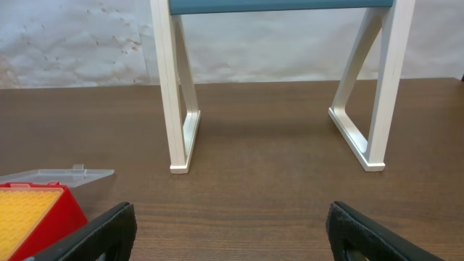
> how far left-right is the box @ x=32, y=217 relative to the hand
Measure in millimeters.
left: 198 millimeters
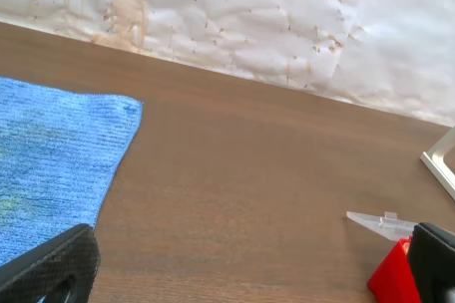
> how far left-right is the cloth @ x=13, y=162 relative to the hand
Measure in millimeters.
left: 227 millimeters
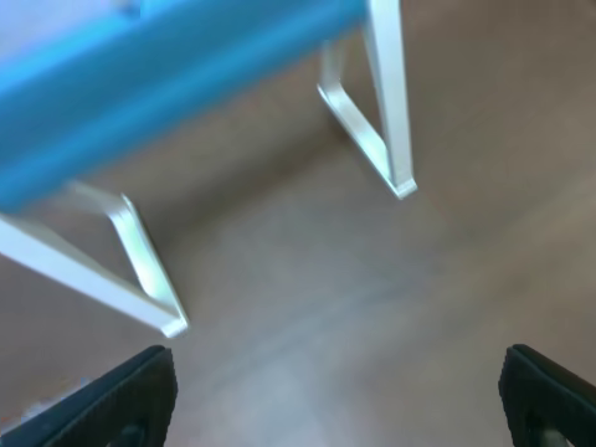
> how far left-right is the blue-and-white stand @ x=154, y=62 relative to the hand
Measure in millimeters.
left: 106 millimeters
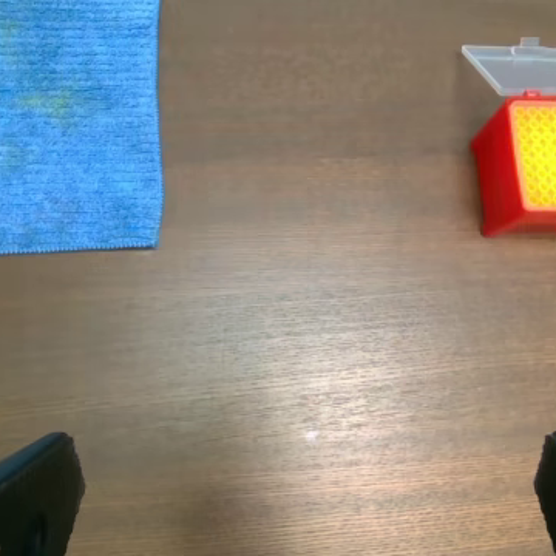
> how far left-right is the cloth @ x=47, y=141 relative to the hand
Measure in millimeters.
left: 196 millimeters
